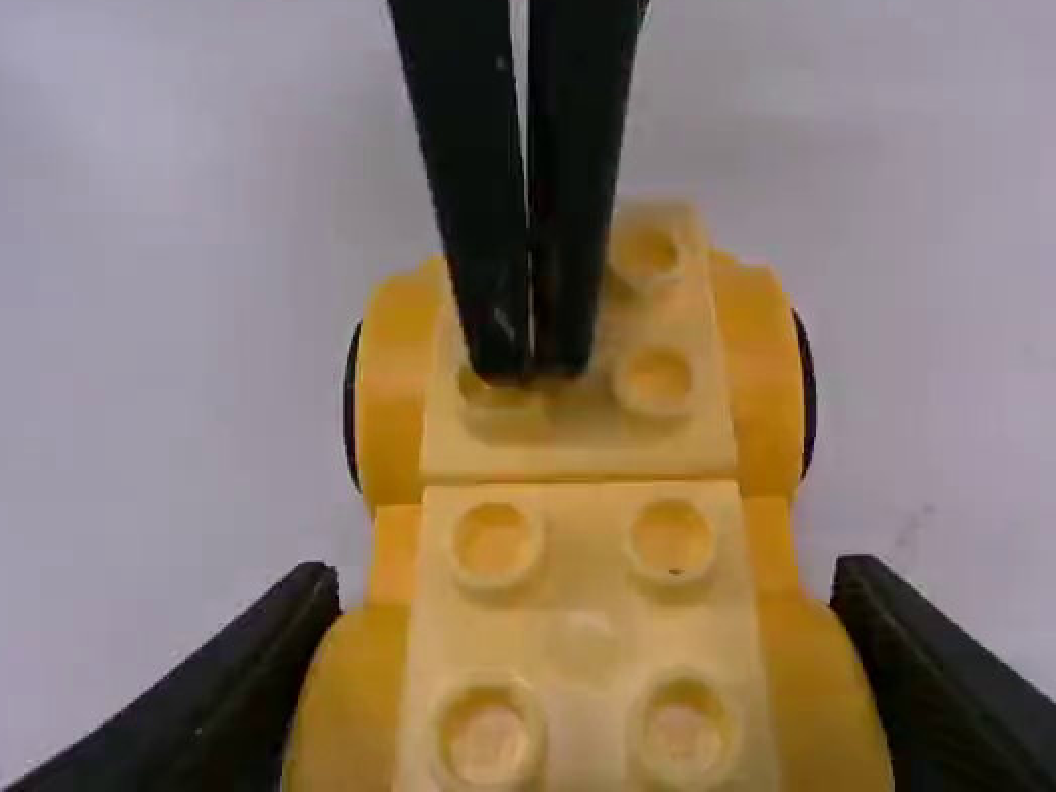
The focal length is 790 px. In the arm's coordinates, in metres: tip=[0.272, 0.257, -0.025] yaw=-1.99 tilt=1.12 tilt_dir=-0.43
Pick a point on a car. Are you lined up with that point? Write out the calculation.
Car: pixel (579, 531)
Where the gripper would land if lowered straight down: (596, 607)
Gap right in the picture ~ -0.003 m
Gap up in the picture ~ 0.001 m
Picture right, in the arm's axes = (cos(yaw), sin(yaw)) = (cos(-1.99), sin(-1.99)) = (-0.407, -0.913)
Picture up, in the arm's axes = (-sin(yaw), cos(yaw)) = (0.913, -0.407)
Move = gap right * picture right + gap up * picture up = -0.003 * (-0.407, -0.913) + 0.001 * (0.913, -0.407) = (0.002, 0.002) m
New position = tip + move = (0.272, 0.257) + (0.002, 0.002) = (0.274, 0.259) m
Length of the move = sqrt(0.002**2 + 0.002**2) = 0.003 m
Lined up (within 0.02 m)? 0.003 < 0.02, so yes
